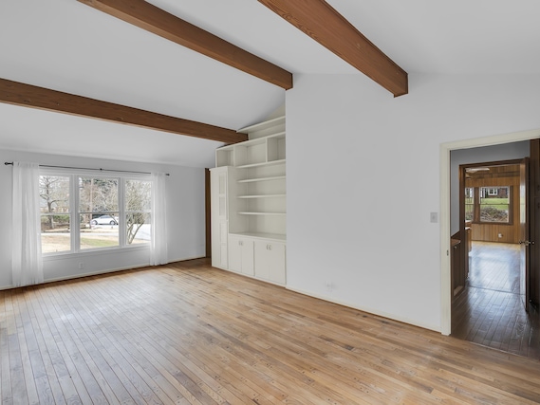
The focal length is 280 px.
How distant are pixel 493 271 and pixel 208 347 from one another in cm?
563

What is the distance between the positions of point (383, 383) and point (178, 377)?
5.35 ft

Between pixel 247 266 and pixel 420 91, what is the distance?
156 inches

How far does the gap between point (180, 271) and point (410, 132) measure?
16.1ft

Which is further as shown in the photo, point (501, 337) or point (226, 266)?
point (226, 266)

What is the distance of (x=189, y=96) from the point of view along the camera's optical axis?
4480 mm

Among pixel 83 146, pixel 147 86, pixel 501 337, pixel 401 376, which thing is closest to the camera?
pixel 401 376

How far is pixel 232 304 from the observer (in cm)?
395

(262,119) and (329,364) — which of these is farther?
(262,119)

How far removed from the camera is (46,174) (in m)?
5.29

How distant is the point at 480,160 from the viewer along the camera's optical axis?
477 centimetres

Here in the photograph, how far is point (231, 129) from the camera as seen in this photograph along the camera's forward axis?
232 inches

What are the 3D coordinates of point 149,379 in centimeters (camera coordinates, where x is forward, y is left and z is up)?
(229, 97, -142)

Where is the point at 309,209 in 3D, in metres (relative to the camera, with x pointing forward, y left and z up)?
(4.29, -0.60, -0.10)

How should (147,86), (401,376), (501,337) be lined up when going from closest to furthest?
(401,376), (501,337), (147,86)

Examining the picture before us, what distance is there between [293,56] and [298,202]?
2.04 meters

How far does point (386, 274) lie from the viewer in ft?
11.3

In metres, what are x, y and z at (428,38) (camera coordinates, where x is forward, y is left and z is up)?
(2.30, -1.29, 1.33)

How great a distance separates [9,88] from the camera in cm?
345

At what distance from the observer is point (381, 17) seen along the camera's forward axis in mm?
2159

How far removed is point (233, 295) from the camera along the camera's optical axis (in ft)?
14.3

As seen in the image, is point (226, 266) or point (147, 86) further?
point (226, 266)

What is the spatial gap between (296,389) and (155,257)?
512 cm
